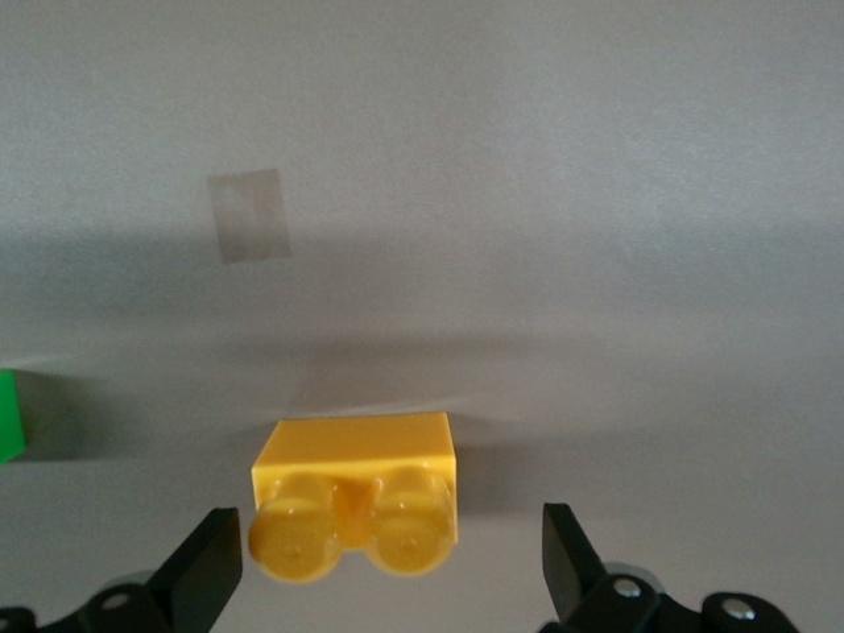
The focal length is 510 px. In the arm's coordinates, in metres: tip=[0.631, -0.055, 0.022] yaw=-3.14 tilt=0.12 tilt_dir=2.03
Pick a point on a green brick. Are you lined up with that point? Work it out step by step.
Green brick: at (13, 445)
Going straight down, the gripper lands at: (394, 515)
Gap right in the image ≈ -0.133 m
Gap up in the image ≈ 0.018 m
Image right, in the arm's axes = (cos(yaw), sin(yaw)) = (cos(-3.14), sin(-3.14)) = (-1.000, -0.002)
Image up, in the arm's axes = (-sin(yaw), cos(yaw)) = (0.002, -1.000)
Move = gap right · image right + gap up · image up = -0.133 · (-1.000, -0.002) + 0.018 · (0.002, -1.000) = (0.133, -0.018) m
Goal = tip + move = (0.631, -0.055) + (0.133, -0.018) = (0.764, -0.073) m
Length of the move = √(0.133² + (-0.018)²) = 0.134 m
Lined up (within 0.02 m)? 0.134 ≥ 0.02, so no
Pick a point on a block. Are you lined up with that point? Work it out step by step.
Block: at (340, 484)
Going straight down, the gripper lands at: (394, 515)
Gap right in the image ≈ -0.016 m
Gap up in the image ≈ 0.015 m
Image right, in the arm's axes = (cos(yaw), sin(yaw)) = (cos(-3.14), sin(-3.14)) = (-1.000, -0.002)
Image up, in the arm's axes = (-sin(yaw), cos(yaw)) = (0.002, -1.000)
Move = gap right · image right + gap up · image up = -0.016 · (-1.000, -0.002) + 0.015 · (0.002, -1.000) = (0.016, -0.015) m
Goal = tip + move = (0.631, -0.055) + (0.016, -0.015) = (0.647, -0.070) m
Length of the move = √(0.016² + (-0.015)²) = 0.022 m
Lined up (within 0.02 m)? 0.022 ≥ 0.02, so no
